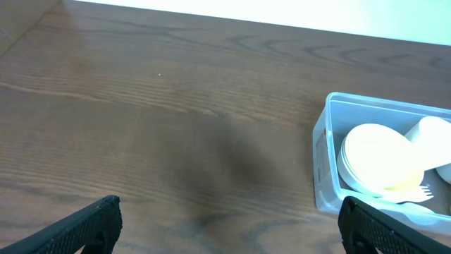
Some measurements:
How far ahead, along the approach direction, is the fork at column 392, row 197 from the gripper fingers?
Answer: Along the tool axis, the fork at column 392, row 197 sits beyond the tool tip by 7.7 in.
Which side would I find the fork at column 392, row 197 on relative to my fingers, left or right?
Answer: To reach the fork at column 392, row 197, the hand has to go right.
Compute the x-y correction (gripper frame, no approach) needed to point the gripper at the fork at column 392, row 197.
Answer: To center the fork at column 392, row 197 on the tool axis, the gripper moves 10.0 in to the right and 7.0 in down.
